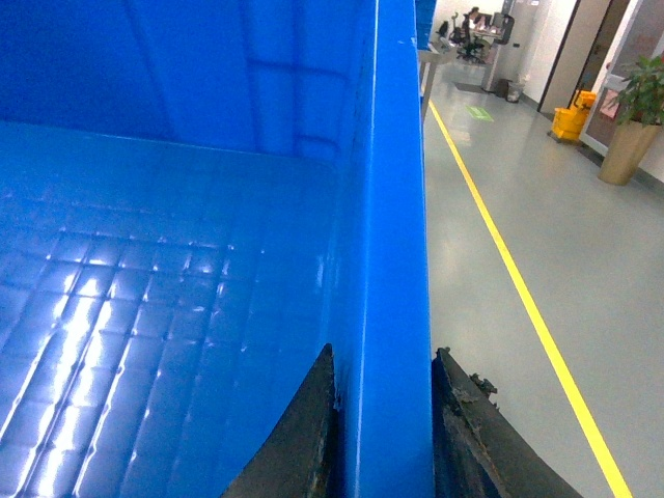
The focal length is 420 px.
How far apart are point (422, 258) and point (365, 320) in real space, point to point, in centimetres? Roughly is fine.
2 cm.

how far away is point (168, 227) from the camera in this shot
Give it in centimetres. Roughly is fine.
28 cm.

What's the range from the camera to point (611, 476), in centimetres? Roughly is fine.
122 cm.

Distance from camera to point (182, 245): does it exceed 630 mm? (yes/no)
No.

